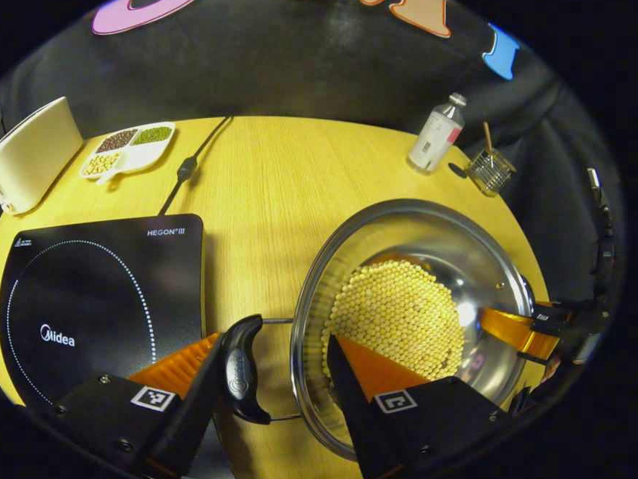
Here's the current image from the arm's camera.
the black induction cooktop at (98, 297) depth value (millimetres)	111
range pixel (119, 338) to pixel (147, 353) (millimetres)	27
depth at pixel (224, 318) (millimetres)	177
distance camera to pixel (276, 195) (millimetres)	272
